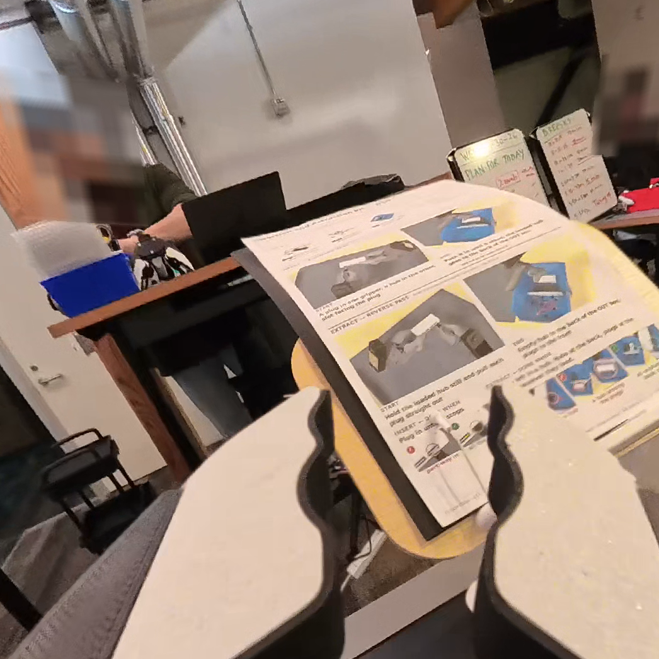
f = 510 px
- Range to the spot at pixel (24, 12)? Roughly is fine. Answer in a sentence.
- The spot at pixel (24, 12) lies at roughly 12 feet from the camera.
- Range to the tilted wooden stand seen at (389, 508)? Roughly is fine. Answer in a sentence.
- The tilted wooden stand seen at (389, 508) lies at roughly 1 foot from the camera.
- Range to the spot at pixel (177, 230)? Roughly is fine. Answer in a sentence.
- The spot at pixel (177, 230) lies at roughly 6 feet from the camera.
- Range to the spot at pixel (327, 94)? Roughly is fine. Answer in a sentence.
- The spot at pixel (327, 94) lies at roughly 15 feet from the camera.
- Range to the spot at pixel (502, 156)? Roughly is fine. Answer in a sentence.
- The spot at pixel (502, 156) lies at roughly 5 feet from the camera.
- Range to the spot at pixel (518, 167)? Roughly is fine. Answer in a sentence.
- The spot at pixel (518, 167) lies at roughly 5 feet from the camera.
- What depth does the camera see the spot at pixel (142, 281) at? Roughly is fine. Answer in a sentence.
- The z-distance from the camera to the spot at pixel (142, 281) is 5 feet.
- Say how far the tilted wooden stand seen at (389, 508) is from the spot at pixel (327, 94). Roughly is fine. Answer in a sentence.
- The estimated distance from the spot at pixel (327, 94) to the tilted wooden stand seen at (389, 508) is 15 feet.
